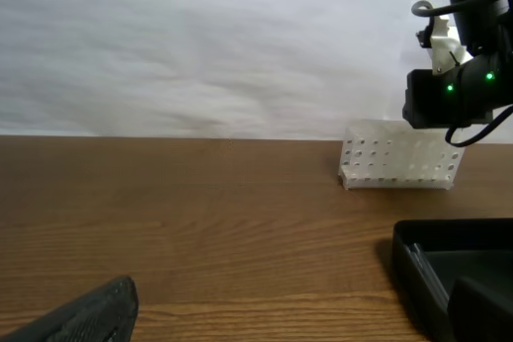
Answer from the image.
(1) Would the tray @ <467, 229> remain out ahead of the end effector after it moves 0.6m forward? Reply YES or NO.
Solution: NO.
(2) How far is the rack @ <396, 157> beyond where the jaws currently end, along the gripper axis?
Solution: 372mm.
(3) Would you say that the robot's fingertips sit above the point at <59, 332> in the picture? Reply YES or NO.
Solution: YES.
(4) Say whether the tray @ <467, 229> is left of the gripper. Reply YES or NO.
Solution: NO.
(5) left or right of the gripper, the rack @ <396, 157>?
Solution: Right.
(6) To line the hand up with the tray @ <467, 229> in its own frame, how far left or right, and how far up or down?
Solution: Right by 197mm and down by 142mm.
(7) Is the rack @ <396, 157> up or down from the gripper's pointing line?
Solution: Down.
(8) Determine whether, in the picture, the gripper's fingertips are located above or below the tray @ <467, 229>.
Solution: Below.
